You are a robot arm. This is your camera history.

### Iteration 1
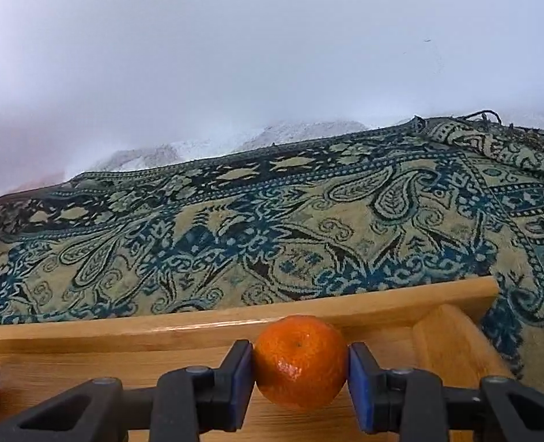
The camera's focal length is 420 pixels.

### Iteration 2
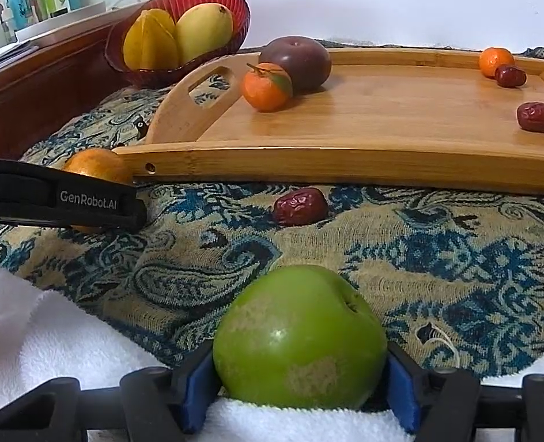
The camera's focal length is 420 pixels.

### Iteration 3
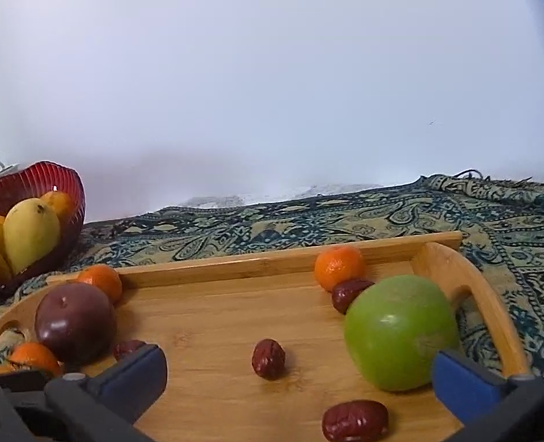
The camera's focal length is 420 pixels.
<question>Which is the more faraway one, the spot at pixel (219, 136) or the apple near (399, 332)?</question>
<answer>The spot at pixel (219, 136).</answer>
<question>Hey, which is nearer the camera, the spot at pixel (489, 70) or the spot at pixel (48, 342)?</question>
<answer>The spot at pixel (48, 342).</answer>
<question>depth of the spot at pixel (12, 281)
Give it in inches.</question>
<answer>17 inches.</answer>
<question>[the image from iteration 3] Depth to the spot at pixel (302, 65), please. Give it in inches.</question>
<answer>22 inches.</answer>
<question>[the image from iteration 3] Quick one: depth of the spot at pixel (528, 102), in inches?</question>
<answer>20 inches.</answer>
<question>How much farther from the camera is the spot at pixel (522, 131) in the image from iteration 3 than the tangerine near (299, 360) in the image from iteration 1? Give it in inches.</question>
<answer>16 inches.</answer>
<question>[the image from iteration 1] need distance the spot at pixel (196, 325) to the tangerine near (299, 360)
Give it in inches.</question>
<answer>3 inches.</answer>
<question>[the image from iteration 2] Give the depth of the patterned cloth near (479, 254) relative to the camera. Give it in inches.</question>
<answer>7 inches.</answer>
